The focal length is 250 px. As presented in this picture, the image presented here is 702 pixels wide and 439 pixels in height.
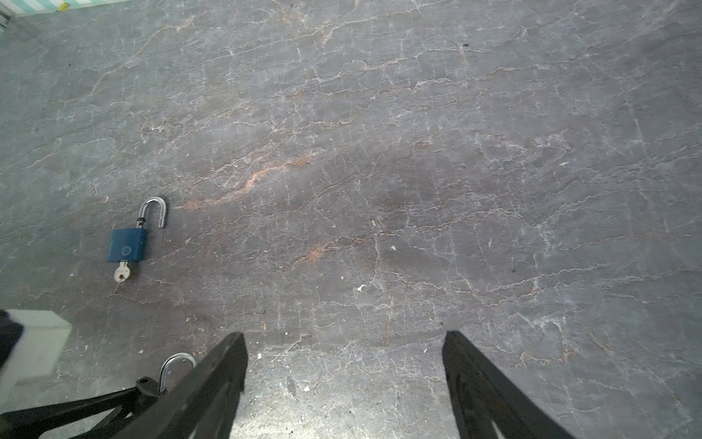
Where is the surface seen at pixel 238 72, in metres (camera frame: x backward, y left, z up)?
(-0.333, 0.144, 0.175)

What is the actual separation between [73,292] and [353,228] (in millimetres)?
340

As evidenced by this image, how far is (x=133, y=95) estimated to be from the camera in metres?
0.36

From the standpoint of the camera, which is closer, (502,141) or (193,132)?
(502,141)

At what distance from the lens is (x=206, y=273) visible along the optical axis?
0.871ft

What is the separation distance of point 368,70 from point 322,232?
19.1 cm

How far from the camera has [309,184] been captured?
27.1 centimetres

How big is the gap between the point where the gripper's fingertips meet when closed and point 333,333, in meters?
0.14

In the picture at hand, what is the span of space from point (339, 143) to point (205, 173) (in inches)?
6.59

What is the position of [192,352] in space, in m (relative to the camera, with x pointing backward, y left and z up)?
(-0.245, 0.152, -0.134)

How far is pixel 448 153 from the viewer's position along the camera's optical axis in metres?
0.25

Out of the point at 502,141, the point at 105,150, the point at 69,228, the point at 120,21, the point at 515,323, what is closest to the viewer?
the point at 515,323

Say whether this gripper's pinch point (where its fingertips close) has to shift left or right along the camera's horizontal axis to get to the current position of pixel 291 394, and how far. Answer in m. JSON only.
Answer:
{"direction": "left", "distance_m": 0.047}

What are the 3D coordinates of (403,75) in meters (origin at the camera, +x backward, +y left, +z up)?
(-0.286, -0.067, 0.147)

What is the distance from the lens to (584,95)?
0.796ft

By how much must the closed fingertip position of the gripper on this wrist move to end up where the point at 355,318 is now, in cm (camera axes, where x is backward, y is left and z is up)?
(-13.3, -1.0, -4.3)

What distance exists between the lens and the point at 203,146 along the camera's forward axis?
0.31 metres

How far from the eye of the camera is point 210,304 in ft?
0.84

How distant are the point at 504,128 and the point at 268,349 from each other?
30.9 cm

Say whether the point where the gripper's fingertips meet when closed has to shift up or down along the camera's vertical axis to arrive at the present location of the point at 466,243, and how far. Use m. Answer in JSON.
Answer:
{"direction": "up", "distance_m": 0.022}

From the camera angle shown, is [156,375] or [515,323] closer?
[515,323]

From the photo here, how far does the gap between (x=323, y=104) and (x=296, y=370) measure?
26.6cm

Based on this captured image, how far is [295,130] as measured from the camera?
29.3 cm

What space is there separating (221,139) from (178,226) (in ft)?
0.36

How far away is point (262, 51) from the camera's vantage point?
335 mm

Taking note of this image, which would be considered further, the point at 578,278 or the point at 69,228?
the point at 69,228

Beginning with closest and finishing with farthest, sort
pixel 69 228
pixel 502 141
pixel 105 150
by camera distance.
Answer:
pixel 502 141 → pixel 69 228 → pixel 105 150
